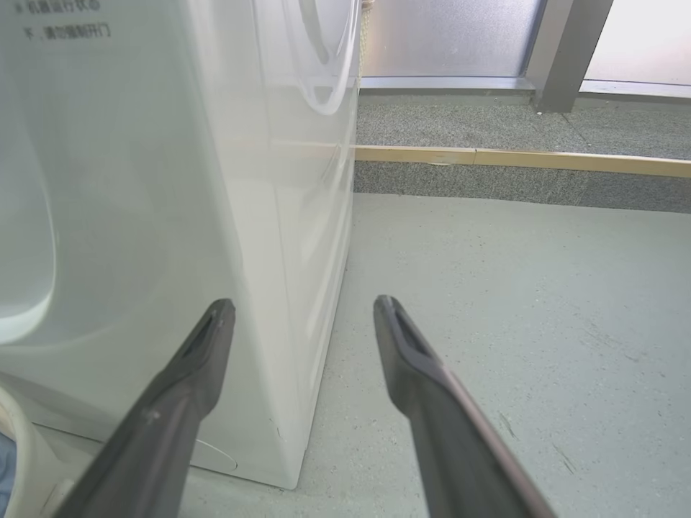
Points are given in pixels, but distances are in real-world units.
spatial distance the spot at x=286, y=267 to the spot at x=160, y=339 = 0.085 m.
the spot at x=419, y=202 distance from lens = 0.847 m.
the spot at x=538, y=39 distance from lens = 0.907 m.
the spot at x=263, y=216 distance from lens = 0.171 m.
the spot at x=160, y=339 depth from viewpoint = 0.188 m.
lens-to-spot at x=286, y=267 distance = 0.225 m.
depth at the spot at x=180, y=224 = 0.131 m.
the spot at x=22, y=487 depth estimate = 0.206 m.
